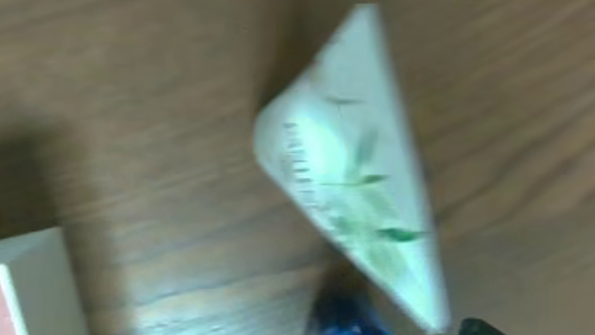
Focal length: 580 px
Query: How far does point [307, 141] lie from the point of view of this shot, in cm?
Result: 18.7 centimeters
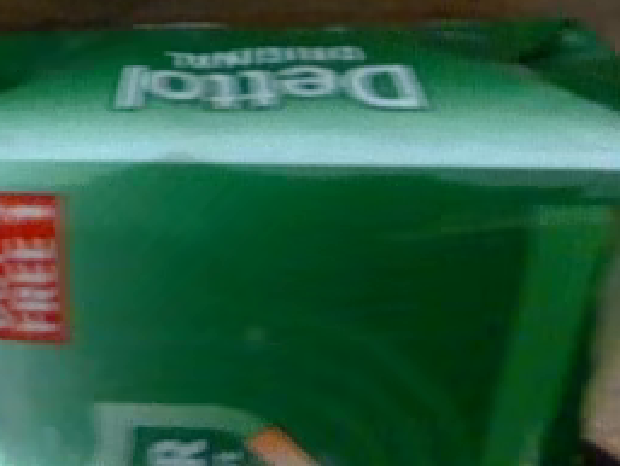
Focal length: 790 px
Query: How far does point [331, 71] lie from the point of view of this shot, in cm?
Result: 5.9 centimeters
